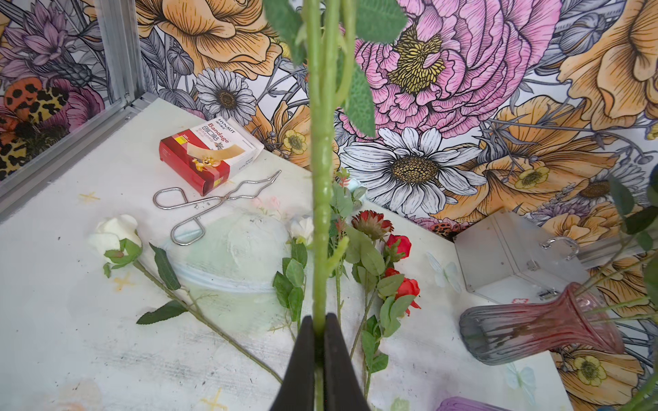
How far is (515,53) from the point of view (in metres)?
0.366

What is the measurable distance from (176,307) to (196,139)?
0.260m

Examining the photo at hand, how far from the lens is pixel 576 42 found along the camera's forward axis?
0.346m

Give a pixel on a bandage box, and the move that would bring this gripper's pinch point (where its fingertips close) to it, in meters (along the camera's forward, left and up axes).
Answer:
[209,153], offset (0.320, 0.201, 0.128)

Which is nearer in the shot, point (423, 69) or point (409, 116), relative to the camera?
point (423, 69)

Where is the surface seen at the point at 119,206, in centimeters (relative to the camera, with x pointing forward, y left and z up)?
(35.0, 30.8, -1.0)

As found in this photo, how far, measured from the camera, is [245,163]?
1.525 feet

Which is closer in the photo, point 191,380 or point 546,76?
point 191,380

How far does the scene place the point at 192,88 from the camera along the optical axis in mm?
478

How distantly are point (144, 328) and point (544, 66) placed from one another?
686mm

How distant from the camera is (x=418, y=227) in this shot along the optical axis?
2.132ft

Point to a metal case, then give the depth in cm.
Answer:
(516, 256), 51.9 cm

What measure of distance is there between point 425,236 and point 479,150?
0.251m

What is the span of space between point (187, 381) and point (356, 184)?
42.3 cm

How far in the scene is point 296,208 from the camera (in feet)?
1.615

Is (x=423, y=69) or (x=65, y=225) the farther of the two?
(x=423, y=69)

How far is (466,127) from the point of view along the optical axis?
46.0 centimetres

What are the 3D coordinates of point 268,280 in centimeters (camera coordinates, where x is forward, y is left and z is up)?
(38.6, 9.0, -12.8)

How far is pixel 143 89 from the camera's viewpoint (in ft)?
1.596
